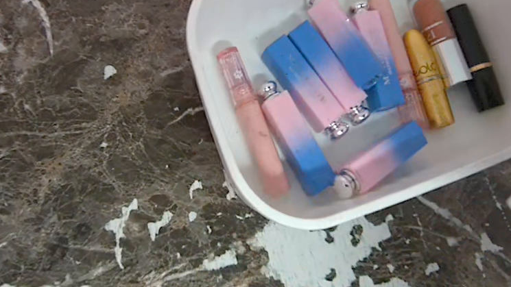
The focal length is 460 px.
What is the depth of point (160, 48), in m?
0.35
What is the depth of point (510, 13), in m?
0.33
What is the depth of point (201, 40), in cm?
30.4
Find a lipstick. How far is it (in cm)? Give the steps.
Pixel: (252, 123)
Endpoints: (225, 48), (279, 195)
Size in pixels = sqrt((279 - 225)**2 + (195 - 48)**2) = 157 px
Real size ~ 10.6 cm
Depth = focal length * real size / size in pixels = 460 * 10.6 / 157 = 31.1 cm
